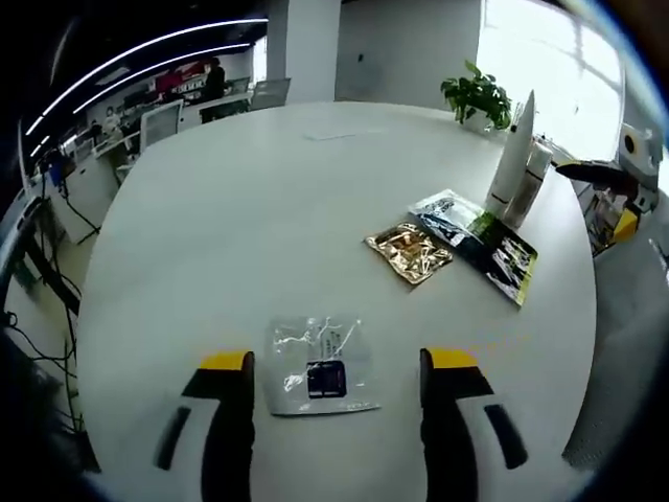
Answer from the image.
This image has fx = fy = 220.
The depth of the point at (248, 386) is 8.0 cm.
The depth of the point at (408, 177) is 29.9 cm.
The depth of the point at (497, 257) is 18.6 cm.
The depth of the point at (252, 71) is 321.9 cm.
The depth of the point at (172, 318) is 12.9 cm.
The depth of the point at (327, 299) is 15.3 cm.
